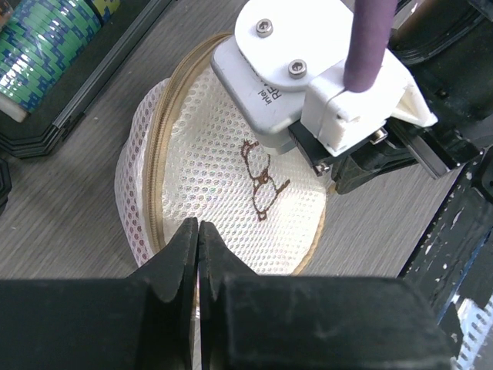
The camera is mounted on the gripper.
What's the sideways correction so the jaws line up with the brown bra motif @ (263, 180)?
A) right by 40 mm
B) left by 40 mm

A)

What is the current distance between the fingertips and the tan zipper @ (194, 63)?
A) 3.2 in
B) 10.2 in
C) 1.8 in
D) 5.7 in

A)

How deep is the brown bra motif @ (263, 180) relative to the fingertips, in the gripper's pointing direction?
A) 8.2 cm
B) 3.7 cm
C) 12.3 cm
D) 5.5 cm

D)

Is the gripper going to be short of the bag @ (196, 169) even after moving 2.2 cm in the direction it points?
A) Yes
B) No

A)

